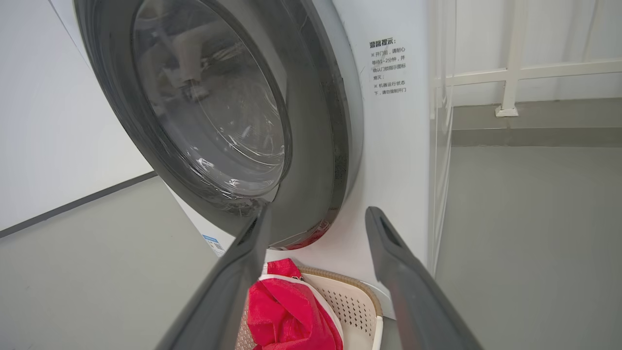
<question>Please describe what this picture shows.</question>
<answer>A gripper is positioned in front of a white front-loading washing machine, with a basket holding red fabric on the grey floor below it.</answer>
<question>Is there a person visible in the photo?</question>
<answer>No, there is not.</answer>
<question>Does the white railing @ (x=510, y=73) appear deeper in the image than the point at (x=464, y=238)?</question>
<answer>Yep.</answer>
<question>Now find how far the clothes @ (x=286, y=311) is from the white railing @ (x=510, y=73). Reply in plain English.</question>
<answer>The straight-line distance between the white railing @ (x=510, y=73) and the clothes @ (x=286, y=311) is 109.3 cm.</answer>
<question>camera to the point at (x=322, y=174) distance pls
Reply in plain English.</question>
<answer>The camera depth at the point at (x=322, y=174) is 27.8 cm.</answer>
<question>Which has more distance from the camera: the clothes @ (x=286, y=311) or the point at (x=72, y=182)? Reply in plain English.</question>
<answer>Between the point at (x=72, y=182) and the clothes @ (x=286, y=311), the object deeper in the scene is the point at (x=72, y=182).</answer>
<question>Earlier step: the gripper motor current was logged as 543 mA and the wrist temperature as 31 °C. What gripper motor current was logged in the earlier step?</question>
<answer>The logged gripper motor current was 543 mA.</answer>
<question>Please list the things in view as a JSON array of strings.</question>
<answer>["washing machine", "basket", "red fabric", "gripper fingers", "white railing", "floor"]</answer>
